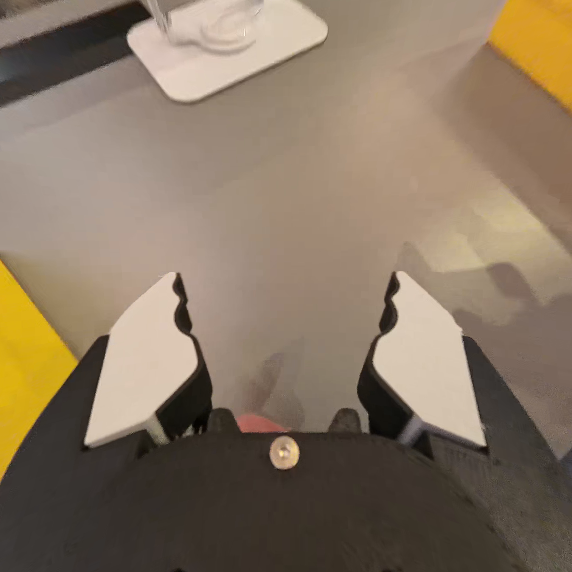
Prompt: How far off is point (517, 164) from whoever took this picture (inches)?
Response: Approximately 9 inches.

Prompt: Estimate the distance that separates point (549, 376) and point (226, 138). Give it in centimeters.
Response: Around 35 centimeters.

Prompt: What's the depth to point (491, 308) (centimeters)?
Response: 19 centimeters, roughly.

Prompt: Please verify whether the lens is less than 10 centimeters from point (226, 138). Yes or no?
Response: no

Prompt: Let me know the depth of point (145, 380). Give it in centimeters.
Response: It's 7 centimeters away.

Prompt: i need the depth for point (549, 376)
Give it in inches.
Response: Looks like 7 inches.

